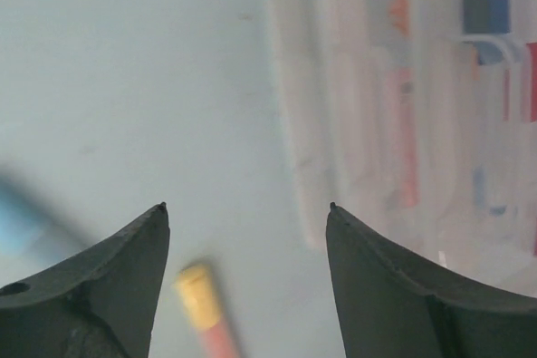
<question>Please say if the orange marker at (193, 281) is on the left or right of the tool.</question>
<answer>Left.</answer>
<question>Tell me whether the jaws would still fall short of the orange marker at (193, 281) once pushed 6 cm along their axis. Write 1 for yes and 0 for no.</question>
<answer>0</answer>
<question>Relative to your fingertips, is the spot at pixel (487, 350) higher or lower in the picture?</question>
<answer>Lower.</answer>
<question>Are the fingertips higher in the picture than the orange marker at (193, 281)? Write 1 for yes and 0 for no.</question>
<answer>1.</answer>
